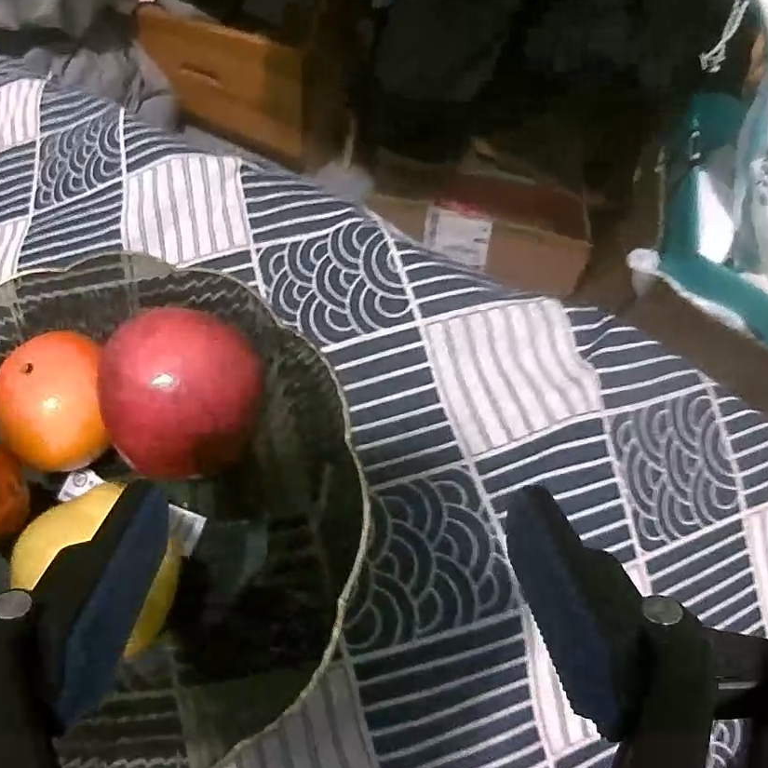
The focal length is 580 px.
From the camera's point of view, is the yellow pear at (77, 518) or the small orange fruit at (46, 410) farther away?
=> the small orange fruit
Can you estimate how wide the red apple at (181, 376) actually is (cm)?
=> 6.6 cm
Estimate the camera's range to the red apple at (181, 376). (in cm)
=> 21.2 cm
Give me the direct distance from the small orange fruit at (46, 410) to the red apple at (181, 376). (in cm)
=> 6.7 cm
